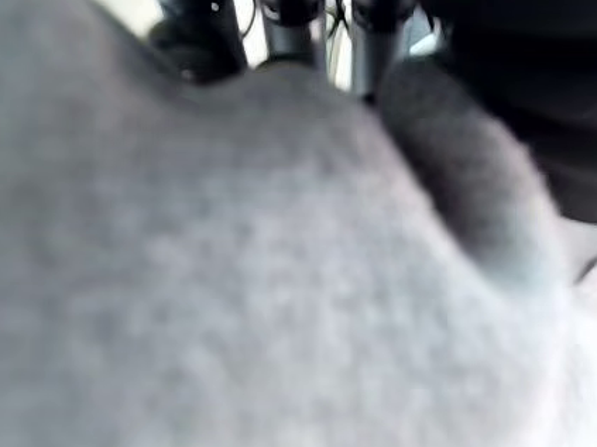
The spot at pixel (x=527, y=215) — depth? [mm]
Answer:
The depth is 55 mm.
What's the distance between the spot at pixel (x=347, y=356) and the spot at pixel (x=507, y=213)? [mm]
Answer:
I'd say 29 mm.
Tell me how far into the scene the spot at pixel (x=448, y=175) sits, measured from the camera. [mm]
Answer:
Around 59 mm.
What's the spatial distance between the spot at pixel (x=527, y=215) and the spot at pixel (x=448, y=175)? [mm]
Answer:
About 12 mm apart.
